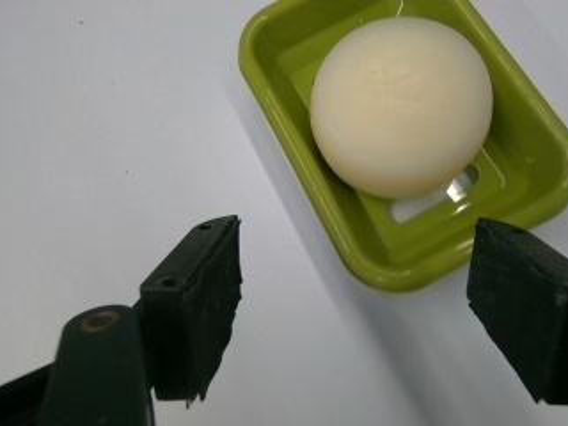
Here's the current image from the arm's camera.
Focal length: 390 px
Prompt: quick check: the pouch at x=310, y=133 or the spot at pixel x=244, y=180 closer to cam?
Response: Pouch not visible.

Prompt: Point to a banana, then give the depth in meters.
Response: Banana not found.

Prompt: Compute the depth of the round cream soap bar at x=400, y=105 in camera coordinates.
Response: 0.128 metres.

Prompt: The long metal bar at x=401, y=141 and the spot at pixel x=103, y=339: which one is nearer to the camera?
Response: Not visible.

Prompt: From this vantage point, how far off is the spot at pixel x=444, y=267?
Response: 0.126 metres.

Prompt: Please tell me the depth of the spot at pixel x=189, y=212 as seen from the camera.
Response: 0.187 metres.

